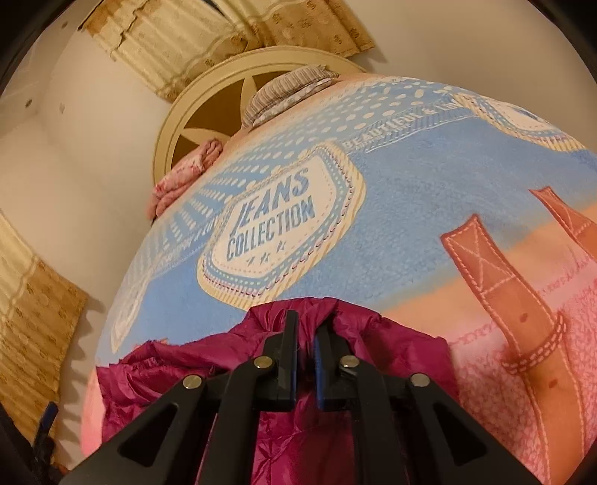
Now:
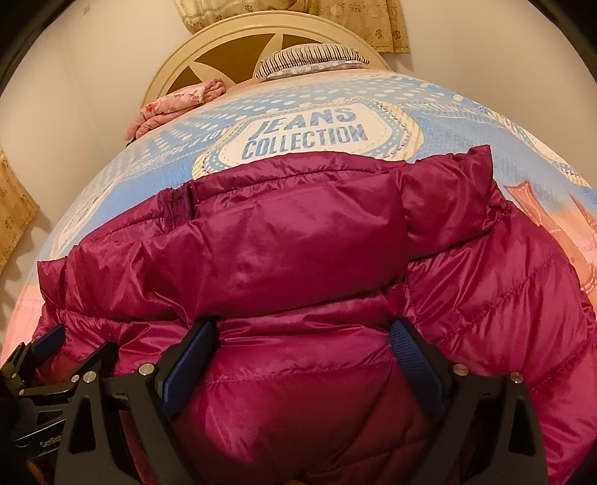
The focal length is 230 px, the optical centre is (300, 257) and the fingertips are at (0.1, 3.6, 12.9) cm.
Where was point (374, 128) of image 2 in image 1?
[321, 197]
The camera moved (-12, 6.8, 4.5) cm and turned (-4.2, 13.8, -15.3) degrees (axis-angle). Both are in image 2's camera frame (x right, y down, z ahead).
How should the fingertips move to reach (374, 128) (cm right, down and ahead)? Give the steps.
Same point in image 1: (321, 197)
Lens distortion: too large to triangulate
Depth by eye ≈ 26.3 cm
Right of the camera ≈ 9.9 cm
Down from the camera ≈ -17.4 cm
Offset = (right, down, depth) - fingertips = (9.9, -17.4, 26.3) - (0.1, 3.6, 12.9) = (9.8, -21.0, 13.4) cm
Would the fingertips close on that exact spot? no
